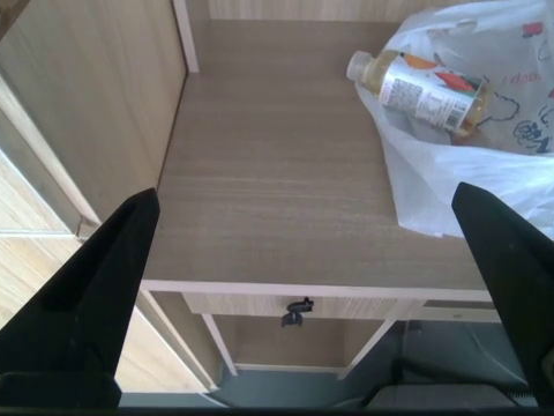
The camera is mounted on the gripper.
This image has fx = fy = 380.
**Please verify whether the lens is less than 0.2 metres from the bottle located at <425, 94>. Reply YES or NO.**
NO

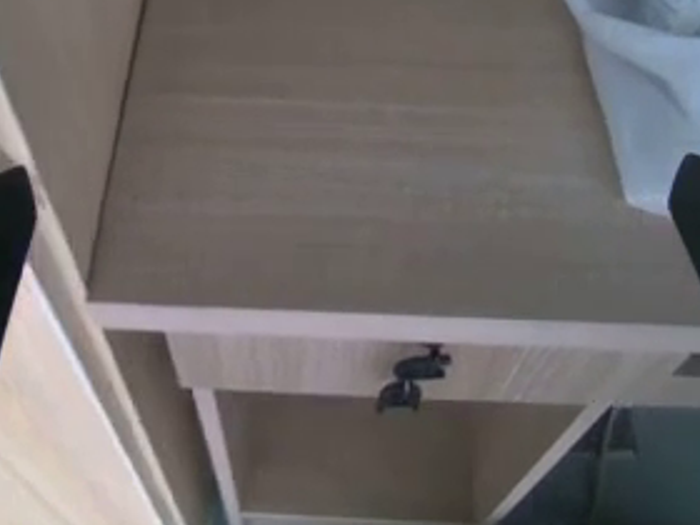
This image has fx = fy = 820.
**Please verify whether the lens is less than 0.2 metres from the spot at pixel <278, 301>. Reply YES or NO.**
NO

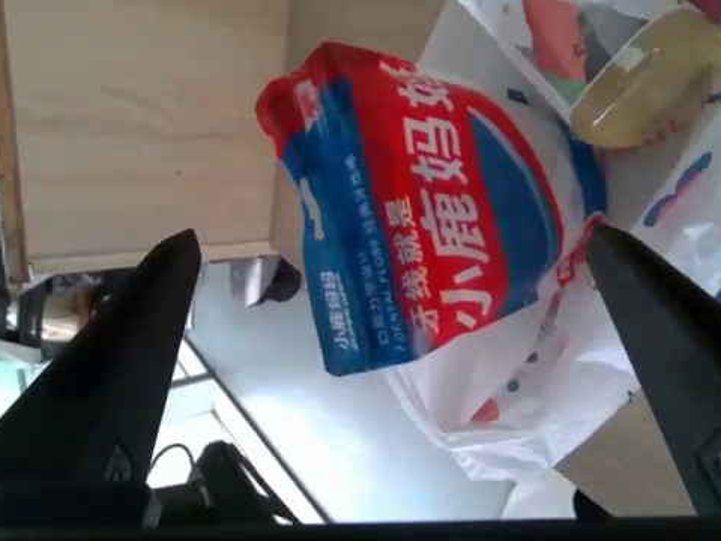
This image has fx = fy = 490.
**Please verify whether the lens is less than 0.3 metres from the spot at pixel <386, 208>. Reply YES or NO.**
YES

